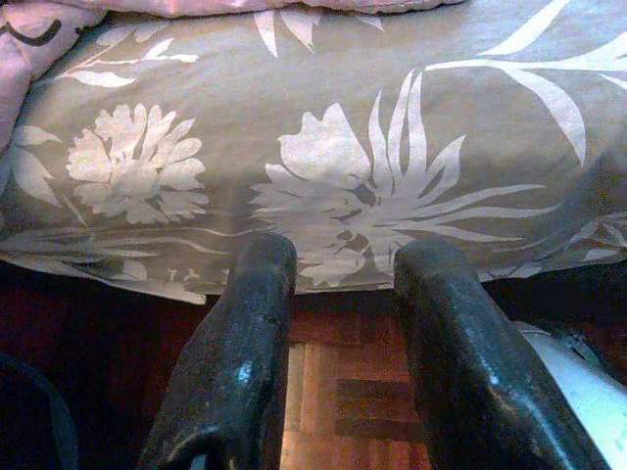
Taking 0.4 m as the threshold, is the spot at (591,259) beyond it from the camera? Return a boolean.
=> False
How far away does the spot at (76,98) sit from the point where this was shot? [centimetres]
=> 25.2 cm
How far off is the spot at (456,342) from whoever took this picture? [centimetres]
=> 6.3 cm
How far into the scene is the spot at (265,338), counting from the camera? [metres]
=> 0.062 m
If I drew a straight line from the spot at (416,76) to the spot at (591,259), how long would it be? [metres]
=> 0.205 m
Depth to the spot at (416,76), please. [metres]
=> 0.220 m
